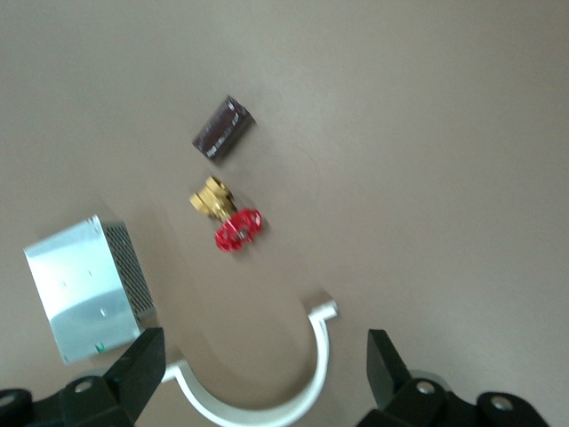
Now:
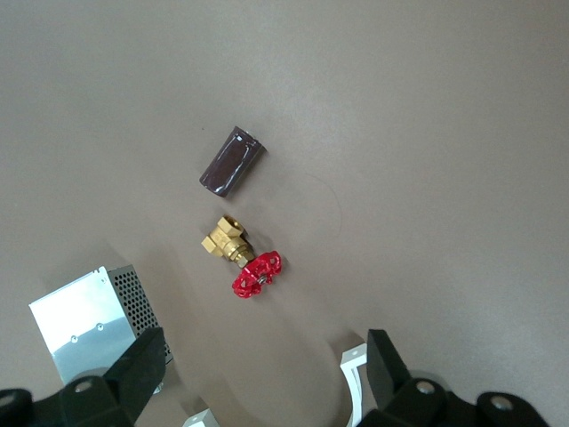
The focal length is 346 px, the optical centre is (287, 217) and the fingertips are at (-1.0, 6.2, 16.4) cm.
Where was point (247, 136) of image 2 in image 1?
[238, 105]
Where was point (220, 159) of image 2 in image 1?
[212, 125]
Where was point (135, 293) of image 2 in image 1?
[125, 246]
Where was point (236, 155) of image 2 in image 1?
[226, 122]
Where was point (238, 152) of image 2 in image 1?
[229, 119]
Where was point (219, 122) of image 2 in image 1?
[213, 92]
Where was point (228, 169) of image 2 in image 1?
[219, 134]
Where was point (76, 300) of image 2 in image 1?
[71, 251]
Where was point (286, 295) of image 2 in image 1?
[264, 253]
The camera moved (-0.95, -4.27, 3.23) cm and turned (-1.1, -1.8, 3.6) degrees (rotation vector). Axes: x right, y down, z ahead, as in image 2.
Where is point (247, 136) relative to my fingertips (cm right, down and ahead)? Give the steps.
In image 1: (238, 105)
Lens distortion: small
With the camera's turn undone = (238, 105) rotated by (1.1, 1.8, -3.6) degrees = (242, 101)
Shift in y = 101 - 136 = -35 px
Pixels from centre = 101 - 217 = -116 px
Depth = (focal length * move down - pixels from centre * move ahead) / shift = (346 * (-4.27) - (-116) * 3.23) / (-35) = (-1477.42 - (-374.68)) / (-35) = -1102.74 / (-35) = 31.5 cm
Right of the camera = (x - centre x) * depth / focal length = (247 - 287) * 31.5 / 346 = -3.6 cm
Down from the camera = (y - centre y) * depth / focal length = (136 - 217) * 31.5 / 346 = -7.4 cm
Offset = (right, down, depth) - fingertips = (-3.6, -7.4, 31.5) - (-1.0, 6.2, 16.4) = (-2.6, -13.6, 15.1) cm
Between the fingers? no
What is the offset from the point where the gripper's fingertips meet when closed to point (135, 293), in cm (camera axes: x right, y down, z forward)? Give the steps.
In image 1: (125, 246)
Lens distortion: small
With the camera's turn undone = (125, 246) rotated by (1.1, 1.8, -3.6) degrees = (140, 249)
Shift in y = 249 - 293 = -44 px
Pixels from centre = 249 - 217 = 32 px
Depth = (focal length * move down - pixels from centre * move ahead) / shift = (346 * (-4.27) - 32 * 3.23) / (-44) = (-1477.42 - 103.36) / (-44) = -1580.78 / (-44) = 35.9 cm
Right of the camera = (x - centre x) * depth / focal length = (135 - 287) * 35.9 / 346 = -15.8 cm
Down from the camera = (y - centre y) * depth / focal length = (293 - 217) * 35.9 / 346 = 7.9 cm
Offset = (right, down, depth) - fingertips = (-15.8, 7.9, 35.9) - (-1.0, 6.2, 16.4) = (-14.8, 1.7, 19.5) cm
Between the fingers? no
